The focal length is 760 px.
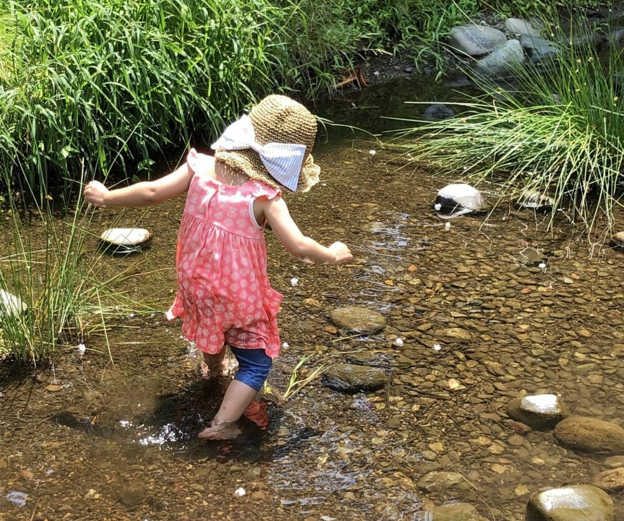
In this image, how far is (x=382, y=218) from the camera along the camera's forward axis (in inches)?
177

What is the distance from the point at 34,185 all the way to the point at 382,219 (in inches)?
80.6

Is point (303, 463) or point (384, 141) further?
point (384, 141)

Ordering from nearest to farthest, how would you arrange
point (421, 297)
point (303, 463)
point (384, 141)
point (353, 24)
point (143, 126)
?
point (303, 463) → point (421, 297) → point (143, 126) → point (384, 141) → point (353, 24)

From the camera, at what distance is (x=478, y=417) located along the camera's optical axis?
9.41 ft

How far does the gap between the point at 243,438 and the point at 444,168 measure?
9.85 ft

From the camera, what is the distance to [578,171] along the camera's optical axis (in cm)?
463

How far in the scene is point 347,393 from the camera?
2.98 meters

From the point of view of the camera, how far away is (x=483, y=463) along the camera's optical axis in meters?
2.62

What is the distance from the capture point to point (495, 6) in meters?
8.62

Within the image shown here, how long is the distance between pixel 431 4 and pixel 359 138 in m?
2.93

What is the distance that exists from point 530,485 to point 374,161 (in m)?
3.16

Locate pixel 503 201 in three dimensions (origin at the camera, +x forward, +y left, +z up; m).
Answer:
(4.70, -1.19, 0.36)

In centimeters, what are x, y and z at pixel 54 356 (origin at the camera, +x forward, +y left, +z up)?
(303, 103, -38)

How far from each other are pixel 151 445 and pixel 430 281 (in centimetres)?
174

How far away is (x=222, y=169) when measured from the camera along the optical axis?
2.57 m

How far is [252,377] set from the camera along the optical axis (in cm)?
267

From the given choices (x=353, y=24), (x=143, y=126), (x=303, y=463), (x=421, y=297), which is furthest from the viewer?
(x=353, y=24)

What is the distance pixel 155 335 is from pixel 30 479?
94 cm

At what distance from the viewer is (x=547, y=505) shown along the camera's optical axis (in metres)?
2.28

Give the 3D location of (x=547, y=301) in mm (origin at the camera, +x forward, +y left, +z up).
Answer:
(3658, -1139, -199)

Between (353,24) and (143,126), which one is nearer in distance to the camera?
(143,126)

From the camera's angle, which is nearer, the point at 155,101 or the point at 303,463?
the point at 303,463
